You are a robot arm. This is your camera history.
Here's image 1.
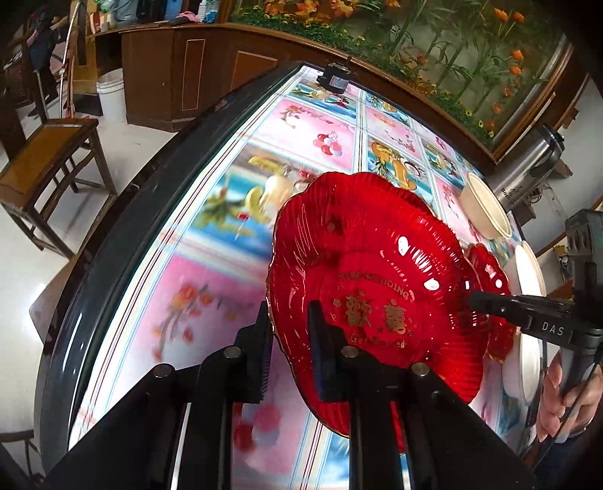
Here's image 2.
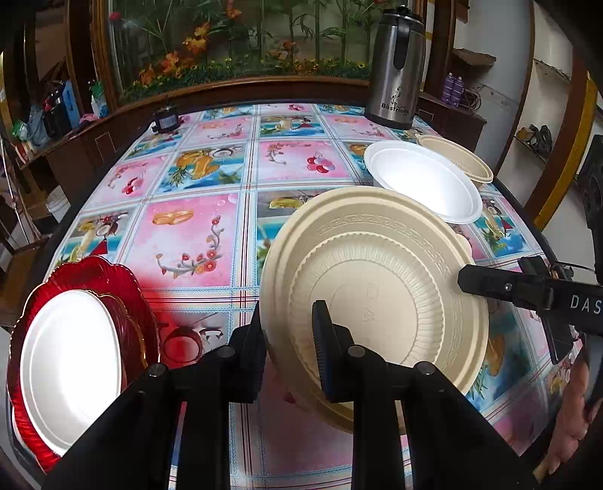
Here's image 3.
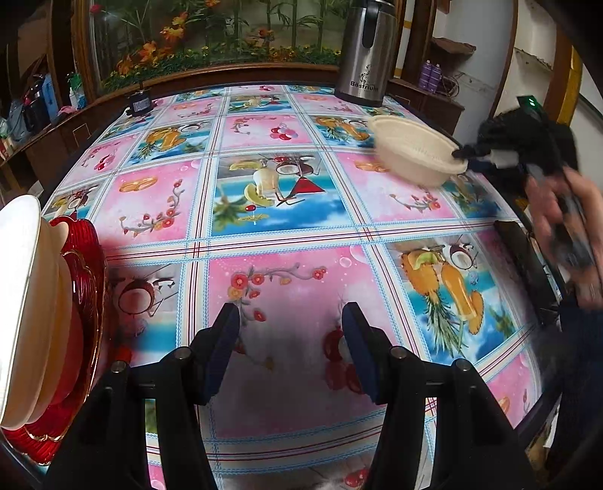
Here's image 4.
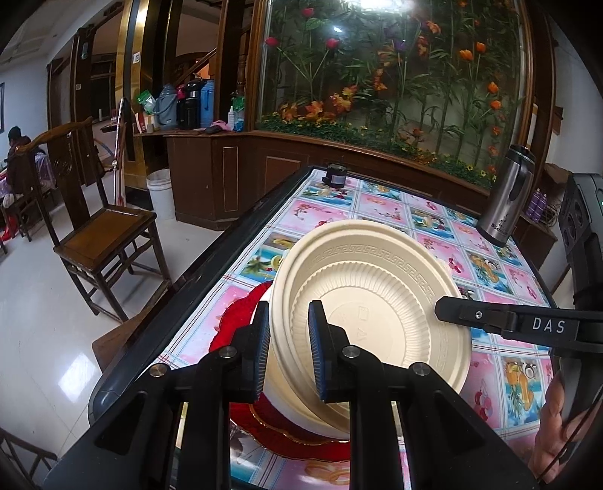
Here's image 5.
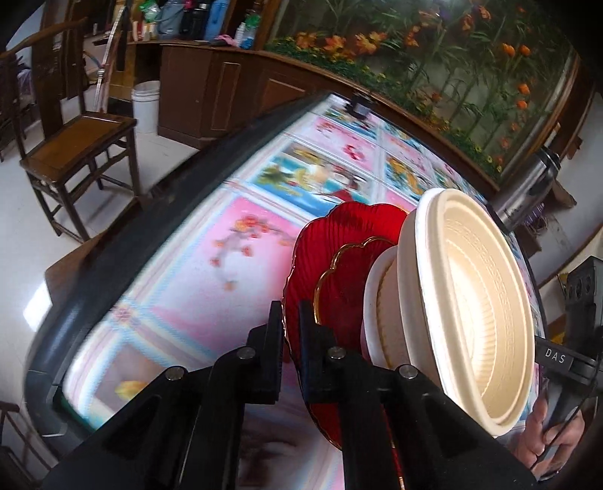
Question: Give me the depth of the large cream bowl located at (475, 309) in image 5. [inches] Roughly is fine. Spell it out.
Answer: Five inches

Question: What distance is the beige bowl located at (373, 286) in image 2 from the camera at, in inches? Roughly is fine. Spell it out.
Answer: Six inches

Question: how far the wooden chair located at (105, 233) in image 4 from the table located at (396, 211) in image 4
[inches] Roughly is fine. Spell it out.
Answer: Forty-three inches

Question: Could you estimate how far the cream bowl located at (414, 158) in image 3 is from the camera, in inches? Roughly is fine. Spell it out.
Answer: Nine inches

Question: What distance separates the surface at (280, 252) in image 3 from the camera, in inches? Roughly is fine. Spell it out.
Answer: Seven inches

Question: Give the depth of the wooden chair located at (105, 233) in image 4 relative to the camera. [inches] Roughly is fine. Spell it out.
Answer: Thirty-one inches

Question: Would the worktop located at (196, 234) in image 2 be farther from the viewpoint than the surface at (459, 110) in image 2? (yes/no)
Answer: No

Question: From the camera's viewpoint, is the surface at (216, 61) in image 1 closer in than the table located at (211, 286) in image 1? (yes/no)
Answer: No

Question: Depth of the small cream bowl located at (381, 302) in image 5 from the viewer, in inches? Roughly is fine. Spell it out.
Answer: Four inches

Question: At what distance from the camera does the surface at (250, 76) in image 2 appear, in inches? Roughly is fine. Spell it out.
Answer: Thirty-nine inches

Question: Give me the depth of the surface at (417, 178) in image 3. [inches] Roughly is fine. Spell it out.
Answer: Ten inches

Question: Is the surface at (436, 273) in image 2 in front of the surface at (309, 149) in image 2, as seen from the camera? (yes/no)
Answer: Yes

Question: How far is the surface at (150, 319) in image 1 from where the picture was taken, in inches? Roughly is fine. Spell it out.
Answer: Five inches

